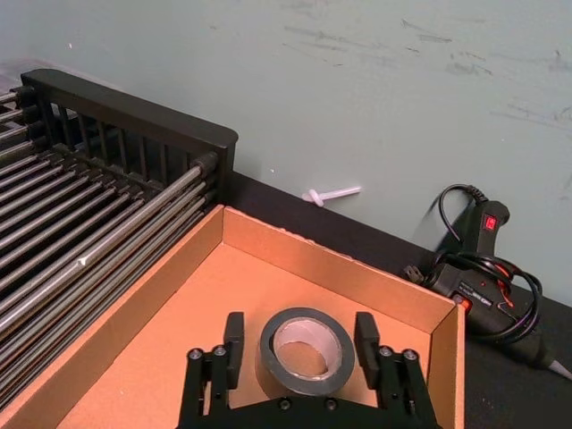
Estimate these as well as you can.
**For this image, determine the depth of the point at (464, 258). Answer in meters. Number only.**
0.273

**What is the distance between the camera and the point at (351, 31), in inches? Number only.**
11.3

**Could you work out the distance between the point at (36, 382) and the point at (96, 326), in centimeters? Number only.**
3.5

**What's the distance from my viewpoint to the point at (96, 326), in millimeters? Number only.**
189

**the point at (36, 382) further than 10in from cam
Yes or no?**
No.

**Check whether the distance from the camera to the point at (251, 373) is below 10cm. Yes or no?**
No.

